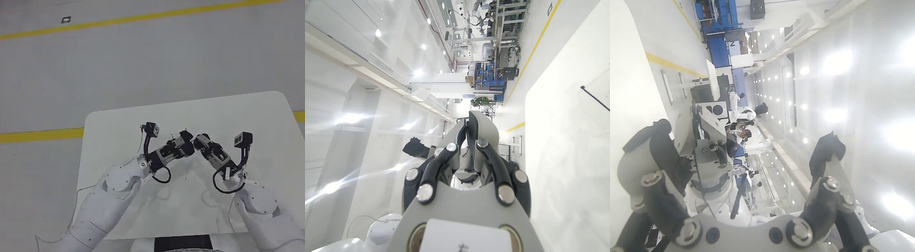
<question>Are the camera and the spot at pixel (x=822, y=33) separated by more than 700 cm? Return a boolean.</question>
<answer>False</answer>
<question>What's the distance from my viewpoint to the spot at pixel (x=728, y=156) in cm?</question>
<answer>Roughly 21 cm from the viewpoint.</answer>
<question>From the camera, how far is the spot at pixel (x=827, y=56) in cm?</question>
<answer>450 cm from the camera.</answer>
<question>How much larger is the depth of the spot at pixel (x=791, y=114) than that of the spot at pixel (x=649, y=10) in cm?</question>
<answer>Roughly 489 cm farther from the camera.</answer>
<question>farther from camera: the spot at pixel (x=854, y=74) or the spot at pixel (x=770, y=15)?</question>
<answer>I'd go with the spot at pixel (x=770, y=15).</answer>
<question>Could you tell me how far apart the spot at pixel (x=822, y=33) and the spot at pixel (x=728, y=156) really are in cm?</question>
<answer>~565 cm</answer>
